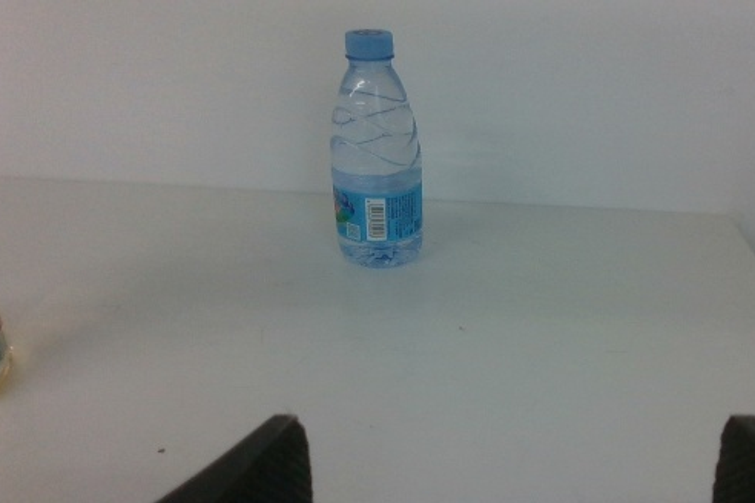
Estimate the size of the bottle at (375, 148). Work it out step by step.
True span: about 16.9 cm
Endpoints: (369, 29), (381, 266)
Span in the image = sqrt((381 - 369)^2 + (266 - 29)^2) = 237 px
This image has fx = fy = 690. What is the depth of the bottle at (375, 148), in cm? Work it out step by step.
Distance = focal length * true span / span in the image = 690 * 16.9 / 237 = 49.2 cm
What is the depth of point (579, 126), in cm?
62.0
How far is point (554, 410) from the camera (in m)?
0.385
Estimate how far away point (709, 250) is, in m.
0.584
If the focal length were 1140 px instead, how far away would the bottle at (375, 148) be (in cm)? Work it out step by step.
Distance = focal length * true span / span in the image = 1140 * 16.9 / 237 = 81.3 cm
